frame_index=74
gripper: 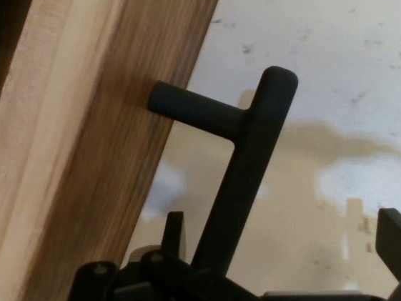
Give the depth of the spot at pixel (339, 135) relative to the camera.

The camera is 23.3 centimetres from the spot at pixel (339, 135).

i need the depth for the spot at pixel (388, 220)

The spot at pixel (388, 220) sits about 16.4 centimetres away.

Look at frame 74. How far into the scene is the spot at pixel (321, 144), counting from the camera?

I'd estimate 23.4 centimetres.

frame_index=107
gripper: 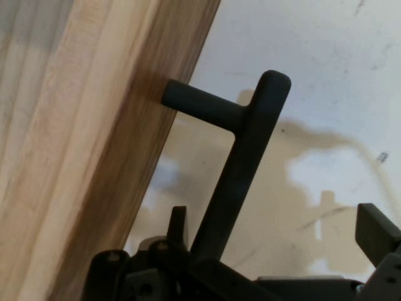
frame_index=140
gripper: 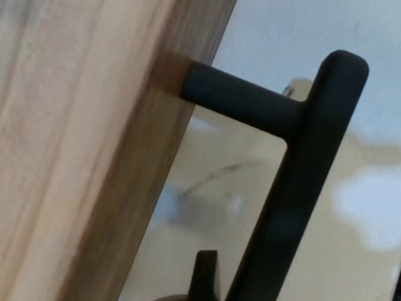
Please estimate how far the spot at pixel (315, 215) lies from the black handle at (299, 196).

I'd say 8.9 centimetres.

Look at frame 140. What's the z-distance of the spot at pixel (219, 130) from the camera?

Depth: 25.4 centimetres.

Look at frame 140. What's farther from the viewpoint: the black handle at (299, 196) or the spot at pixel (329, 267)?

It's the spot at pixel (329, 267).

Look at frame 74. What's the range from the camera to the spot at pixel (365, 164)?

Roughly 23.0 centimetres.

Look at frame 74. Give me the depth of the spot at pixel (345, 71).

It's about 23.3 centimetres away.

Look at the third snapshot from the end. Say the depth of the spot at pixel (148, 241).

24.9 centimetres, roughly.

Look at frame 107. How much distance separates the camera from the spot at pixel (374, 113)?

The camera is 24.0 centimetres from the spot at pixel (374, 113).

